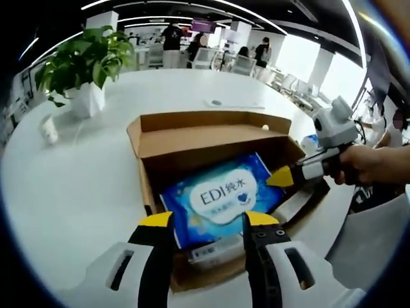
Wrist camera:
Checking the blue soft plastic wipes pack @ (218, 199) against the small white plastic bottle @ (211, 251), the farther from the camera turns out to be the blue soft plastic wipes pack.
From the lens, the point at (244, 156) is about 0.236 m away.
The point at (252, 72) has a depth from the camera of 2.699 m.
The small white plastic bottle @ (211, 251) and the blue soft plastic wipes pack @ (218, 199) are 0.076 m apart.
In this photo, of the point at (301, 66) and the point at (225, 212), the one closer to the camera is the point at (225, 212).
The depth of the point at (198, 138) is 0.229 m.
Looking through the camera, the point at (153, 109) is about 0.390 m away.
The camera sees the point at (181, 50) at a depth of 2.121 m.
